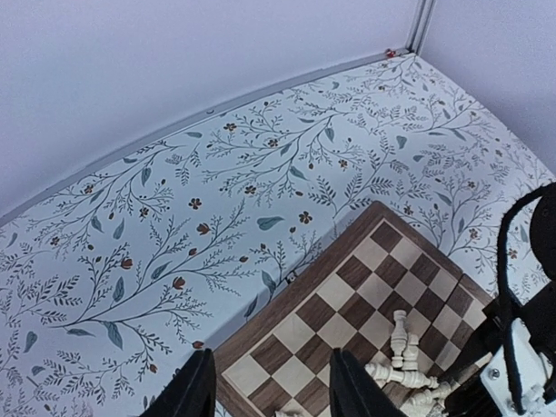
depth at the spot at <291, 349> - 27.8cm
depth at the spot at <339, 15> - 49.7cm
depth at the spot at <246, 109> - 48.8cm
